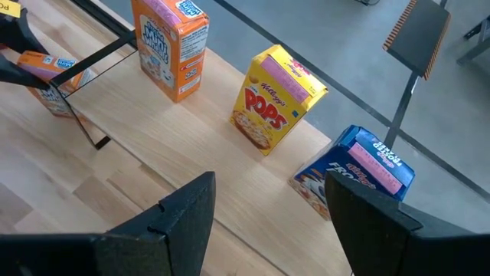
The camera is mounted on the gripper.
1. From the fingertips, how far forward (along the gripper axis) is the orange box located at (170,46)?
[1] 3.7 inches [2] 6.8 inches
2
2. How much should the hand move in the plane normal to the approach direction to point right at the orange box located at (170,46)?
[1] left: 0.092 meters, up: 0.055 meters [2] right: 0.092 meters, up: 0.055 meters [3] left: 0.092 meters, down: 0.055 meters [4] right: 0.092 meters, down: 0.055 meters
1
